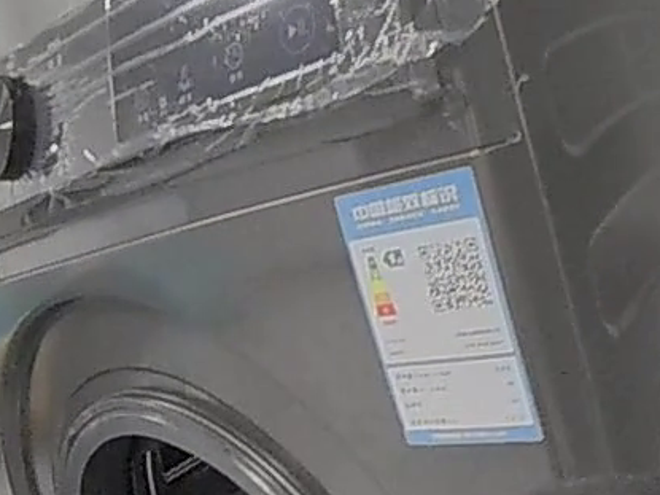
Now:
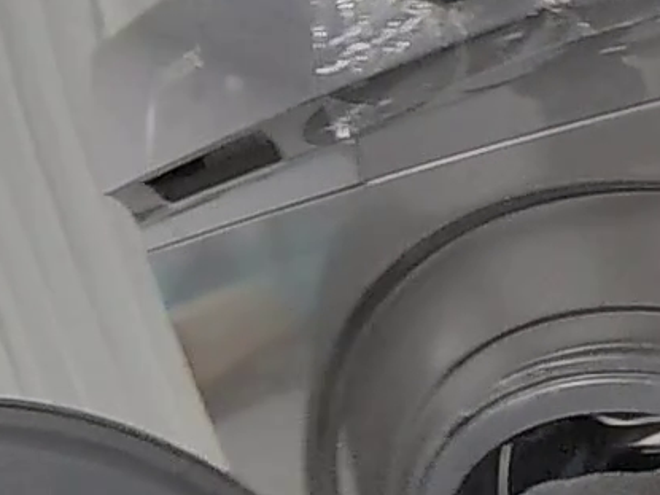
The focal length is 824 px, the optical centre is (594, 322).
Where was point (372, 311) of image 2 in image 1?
[22, 360]
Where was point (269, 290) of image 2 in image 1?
out of view
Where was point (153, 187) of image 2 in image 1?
out of view
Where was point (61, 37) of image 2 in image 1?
out of view
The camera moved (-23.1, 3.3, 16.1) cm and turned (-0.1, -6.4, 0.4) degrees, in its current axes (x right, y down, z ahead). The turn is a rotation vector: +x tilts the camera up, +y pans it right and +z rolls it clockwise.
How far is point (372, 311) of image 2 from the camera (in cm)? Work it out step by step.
In image 1: (22, 360)
Lens distortion: too large to triangulate
Estimated depth ≈ 37.4 cm
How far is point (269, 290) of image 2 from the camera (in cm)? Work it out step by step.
In image 1: out of view, so can't triangulate
Estimated depth ≈ 39.9 cm
